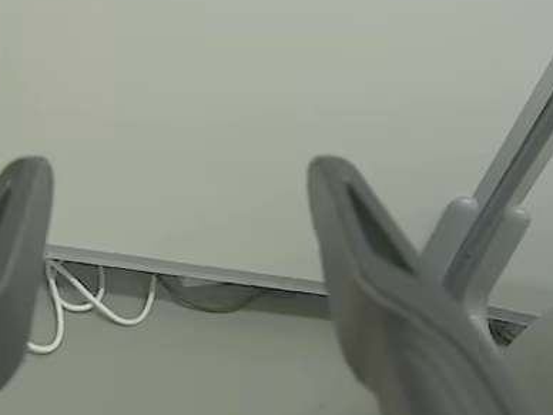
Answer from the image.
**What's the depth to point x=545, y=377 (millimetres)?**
639 millimetres.

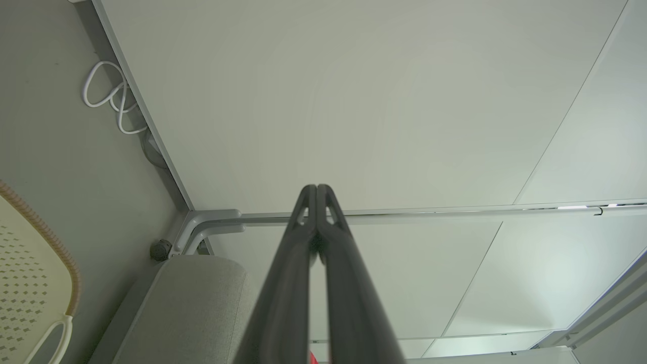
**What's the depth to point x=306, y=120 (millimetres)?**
687 millimetres.

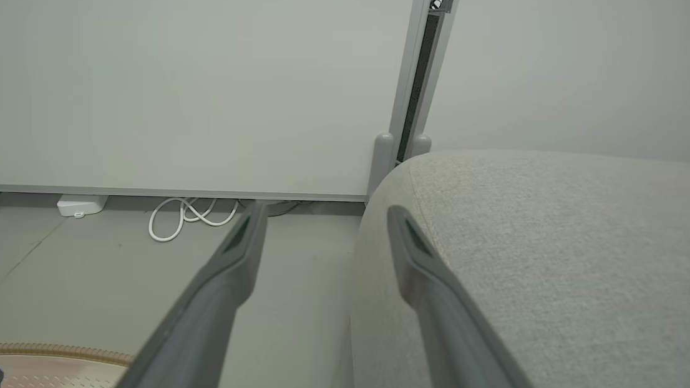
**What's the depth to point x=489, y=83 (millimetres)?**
603 millimetres.

